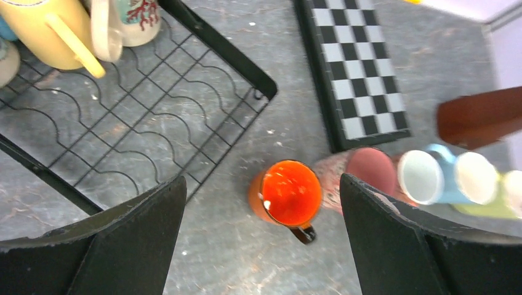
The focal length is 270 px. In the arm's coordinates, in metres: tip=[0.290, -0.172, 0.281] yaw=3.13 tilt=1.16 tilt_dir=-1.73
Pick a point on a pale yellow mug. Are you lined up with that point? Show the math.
Pale yellow mug: pixel (49, 23)
Where the gripper would land if lowered vertically: (207, 203)
Gap right in the image ≈ -0.183 m
Gap up in the image ≈ 0.178 m
Image right, in the arm's axes = (cos(yaw), sin(yaw)) = (cos(3.13), sin(3.13)) = (-1.000, 0.012)
Image up, in the arm's axes = (-sin(yaw), cos(yaw)) = (-0.012, -1.000)
Move = gap right · image right + gap up · image up = -0.183 · (-1.000, 0.012) + 0.178 · (-0.012, -1.000) = (0.181, -0.180) m
Goal = tip + move = (0.290, -0.172) + (0.181, -0.180) = (0.471, -0.352) m
Length of the move = √(0.181² + (-0.180)²) = 0.255 m
Lined up (within 0.02 m)? 0.255 ≥ 0.02, so no
